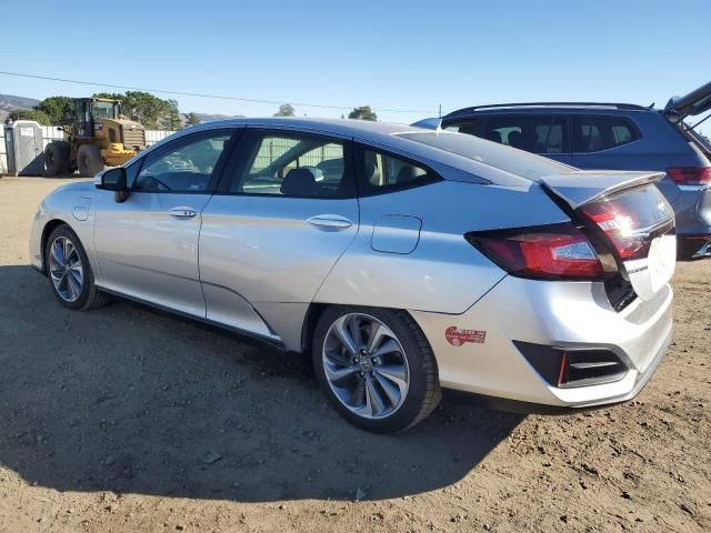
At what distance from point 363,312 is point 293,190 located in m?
0.87

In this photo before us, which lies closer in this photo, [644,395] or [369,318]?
[369,318]

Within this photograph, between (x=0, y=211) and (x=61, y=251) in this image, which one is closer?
(x=61, y=251)

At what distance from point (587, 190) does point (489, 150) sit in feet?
2.96

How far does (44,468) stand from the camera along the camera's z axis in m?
2.80

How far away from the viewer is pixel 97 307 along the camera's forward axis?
495cm

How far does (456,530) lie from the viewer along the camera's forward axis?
242cm

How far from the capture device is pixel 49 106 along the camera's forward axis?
57844 millimetres

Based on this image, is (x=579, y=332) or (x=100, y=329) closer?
(x=579, y=332)

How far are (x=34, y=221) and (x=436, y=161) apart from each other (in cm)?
392

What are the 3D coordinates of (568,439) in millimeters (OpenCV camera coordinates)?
(1109, 900, 3139)

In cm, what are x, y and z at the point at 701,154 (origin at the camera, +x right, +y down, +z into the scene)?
(333, -107, 579)

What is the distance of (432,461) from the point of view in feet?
9.58

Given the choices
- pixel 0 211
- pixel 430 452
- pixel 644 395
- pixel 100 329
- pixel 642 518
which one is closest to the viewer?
pixel 642 518

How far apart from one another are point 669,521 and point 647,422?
90 centimetres

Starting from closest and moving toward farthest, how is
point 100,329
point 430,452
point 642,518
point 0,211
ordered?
point 642,518 < point 430,452 < point 100,329 < point 0,211

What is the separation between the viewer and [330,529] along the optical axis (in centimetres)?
243

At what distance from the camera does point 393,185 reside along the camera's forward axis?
300cm

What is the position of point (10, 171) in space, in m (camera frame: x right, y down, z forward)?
(-14.23, -3.92, 24.84)

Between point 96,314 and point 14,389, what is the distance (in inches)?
54.3

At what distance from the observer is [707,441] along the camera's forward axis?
3080 mm

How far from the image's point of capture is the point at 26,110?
2216 inches

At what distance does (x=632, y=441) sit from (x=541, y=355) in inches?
39.2
